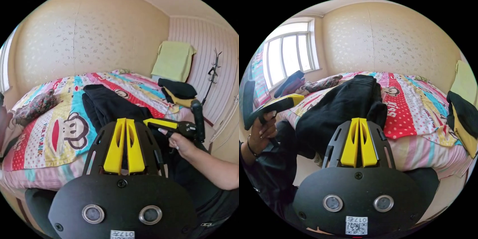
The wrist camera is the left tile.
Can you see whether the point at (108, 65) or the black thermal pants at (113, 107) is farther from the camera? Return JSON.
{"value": "point at (108, 65)"}
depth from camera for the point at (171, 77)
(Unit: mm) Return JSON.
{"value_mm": 1684}
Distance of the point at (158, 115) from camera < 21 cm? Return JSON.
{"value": false}
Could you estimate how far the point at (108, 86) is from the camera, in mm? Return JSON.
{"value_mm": 793}
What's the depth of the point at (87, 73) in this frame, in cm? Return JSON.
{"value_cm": 148.1}
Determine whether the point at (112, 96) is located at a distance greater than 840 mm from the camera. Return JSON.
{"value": false}
